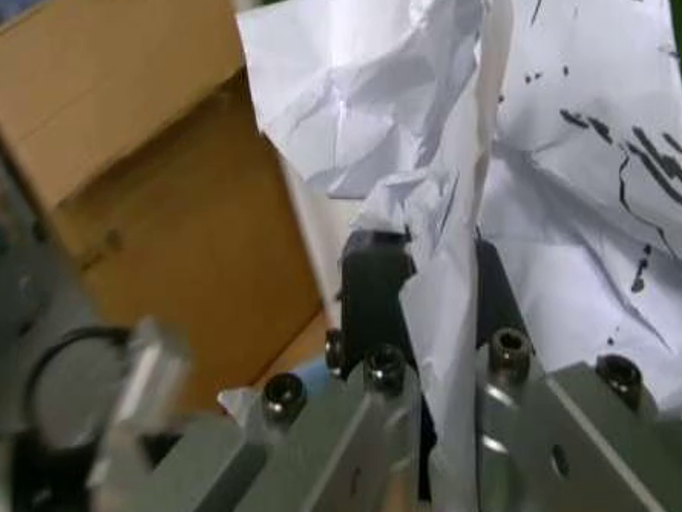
### Range to the point at (x=267, y=330)? Give it in millimeters. Format: JSON
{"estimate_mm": 917}

### Is the point at (x=272, y=275) or is the point at (x=157, y=193) the farther one from the camera? Format: JSON
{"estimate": "point at (x=272, y=275)"}

### what depth is the point at (x=175, y=200) at
Give it in millimeters. Format: JSON
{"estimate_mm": 774}

### The point at (x=218, y=181) to the point at (x=157, y=193), how far? Give it in millimeters. Format: JSON
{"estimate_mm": 95}

### If I'm looking through this camera, how far away is the point at (x=154, y=85)? Give it in millimeters. Format: JSON
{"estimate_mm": 671}

### Is the point at (x=218, y=181) more distant from the camera than 1900mm? Format: JSON
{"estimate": false}

### Depth estimate for the point at (x=17, y=141), please. Give it in millimeters. Format: JSON
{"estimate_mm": 599}

